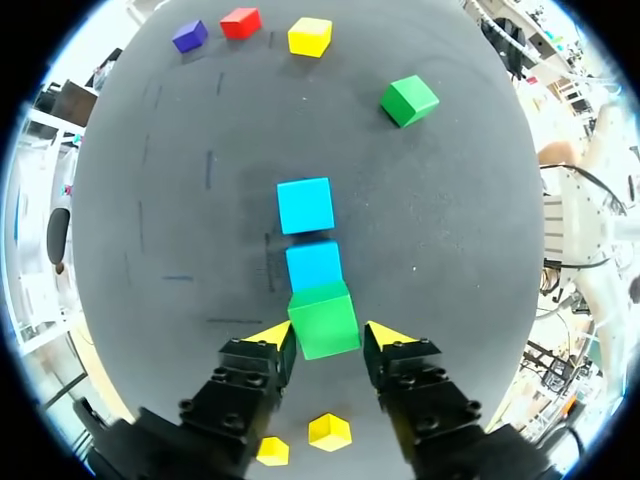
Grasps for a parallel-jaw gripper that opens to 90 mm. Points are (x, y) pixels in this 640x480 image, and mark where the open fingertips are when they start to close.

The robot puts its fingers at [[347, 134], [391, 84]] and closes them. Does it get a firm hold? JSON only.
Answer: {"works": false, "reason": "slips"}

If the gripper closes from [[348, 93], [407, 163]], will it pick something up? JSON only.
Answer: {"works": false, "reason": "misses"}

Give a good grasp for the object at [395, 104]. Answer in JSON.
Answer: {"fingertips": [[386, 74], [417, 146]]}

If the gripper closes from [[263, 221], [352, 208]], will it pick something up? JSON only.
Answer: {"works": true}

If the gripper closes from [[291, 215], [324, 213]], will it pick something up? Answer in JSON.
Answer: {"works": false, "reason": "too_narrow"}

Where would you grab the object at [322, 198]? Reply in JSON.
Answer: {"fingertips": [[268, 215], [345, 204]]}

